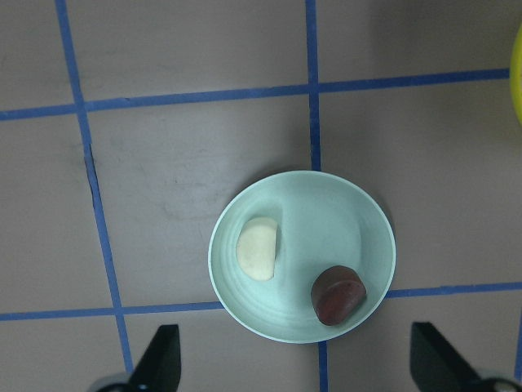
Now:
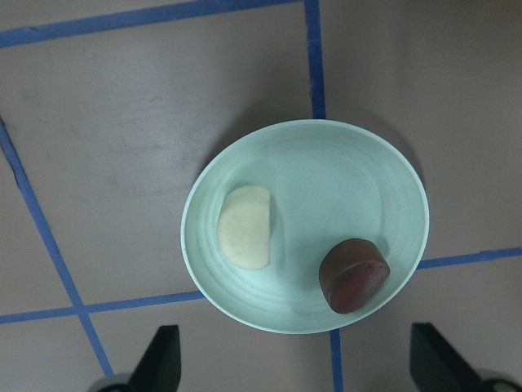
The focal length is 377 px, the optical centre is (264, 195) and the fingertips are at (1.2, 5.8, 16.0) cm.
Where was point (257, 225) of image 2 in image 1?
[267, 244]
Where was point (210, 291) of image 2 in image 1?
[226, 299]
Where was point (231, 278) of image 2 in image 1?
[242, 292]
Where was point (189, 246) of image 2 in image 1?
[213, 261]
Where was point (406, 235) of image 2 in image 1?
[379, 265]
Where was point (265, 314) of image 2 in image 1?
[267, 325]
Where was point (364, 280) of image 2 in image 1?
[345, 296]
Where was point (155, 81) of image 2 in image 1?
[203, 138]
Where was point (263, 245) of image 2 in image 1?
[270, 260]
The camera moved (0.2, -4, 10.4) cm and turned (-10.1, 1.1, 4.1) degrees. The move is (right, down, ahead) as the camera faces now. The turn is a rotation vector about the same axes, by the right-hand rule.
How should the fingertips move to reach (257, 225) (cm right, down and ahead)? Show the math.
Same point in image 1: (267, 244)
Lens distortion: small
With the camera's turn undone = (267, 244) rotated by (10.1, -1.1, -4.1) degrees = (261, 177)
Shift in y = 177 − 225 = -48 px
Pixels from centre = 177 − 195 = -18 px
Depth = (focal length × move down − pixels from centre × move ahead) / shift = (377 × (-4) − (-18) × 10.4) / (-48) = (-1508 − (-187.2)) / (-48) = -1320.8 / (-48) = 27.5 cm
Right of the camera = (x − centre x) × depth / focal length = (257 − 264) × 27.5 / 377 = -0.5 cm
Down from the camera = (y − centre y) × depth / focal length = (225 − 195) × 27.5 / 377 = 2.2 cm
Offset = (right, down, depth) − fingertips = (-0.5, 2.2, 27.5) − (1.2, 5.8, 16.0) = (-1.7, -3.6, 11.5) cm
Is that point where the fingertips would close? no
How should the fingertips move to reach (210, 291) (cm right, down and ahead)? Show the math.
Same point in image 1: (226, 299)
Lens distortion: small
With the camera's turn undone = (226, 299) rotated by (10.1, -1.1, -4.1) degrees = (225, 233)
Shift in y = 233 − 291 = -58 px
Pixels from centre = 233 − 195 = 38 px
Depth = (focal length × move down − pixels from centre × move ahead) / shift = (377 × (-4) − 38 × 10.4) / (-58) = (-1508 − 395.2) / (-58) = -1903.2 / (-58) = 32.8 cm
Right of the camera = (x − centre x) × depth / focal length = (210 − 264) × 32.8 / 377 = -4.7 cm
Down from the camera = (y − centre y) × depth / focal length = (291 − 195) × 32.8 / 377 = 8.4 cm
Offset = (right, down, depth) − fingertips = (-4.7, 8.4, 32.8) − (1.2, 5.8, 16.0) = (-5.9, 2.6, 16.8) cm
Is that point where the fingertips would close? no
